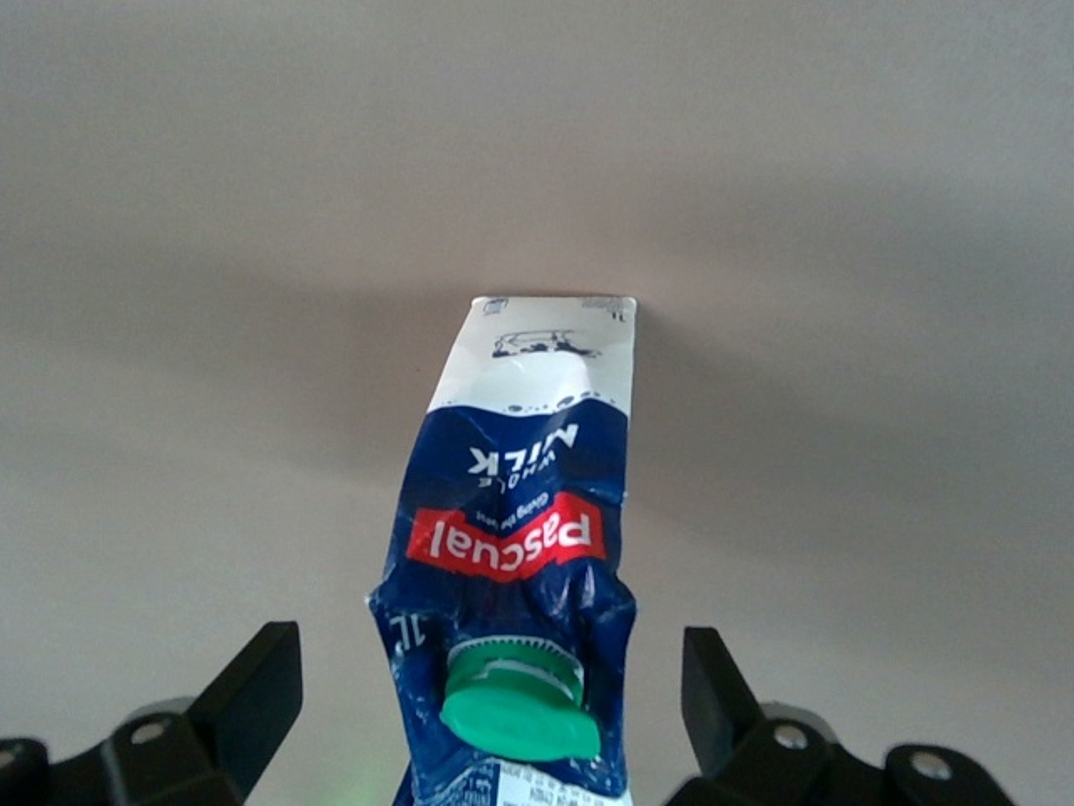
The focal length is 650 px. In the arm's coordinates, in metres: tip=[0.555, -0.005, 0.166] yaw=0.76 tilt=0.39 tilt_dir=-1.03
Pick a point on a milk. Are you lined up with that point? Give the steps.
Milk: pixel (521, 502)
Going straight down, the gripper lands at: (498, 642)
Gap right in the picture ≈ 0.005 m
Gap up in the picture ≈ 0.028 m
Picture right, in the arm's axes = (cos(yaw), sin(yaw)) = (cos(0.76), sin(0.76)) = (0.725, 0.689)
Picture up, in the arm's axes = (-sin(yaw), cos(yaw)) = (-0.689, 0.725)
Move = gap right × picture right + gap up × picture up = 0.005 × (0.725, 0.689) + 0.028 × (-0.689, 0.725) = (-0.016, 0.024) m
New position = tip + move = (0.555, -0.005) + (-0.016, 0.024) = (0.539, 0.019) m
Length of the move = √((-0.016)² + 0.024²) = 0.029 m
Lined up (within 0.02 m)? 0.029 ≥ 0.02, so no
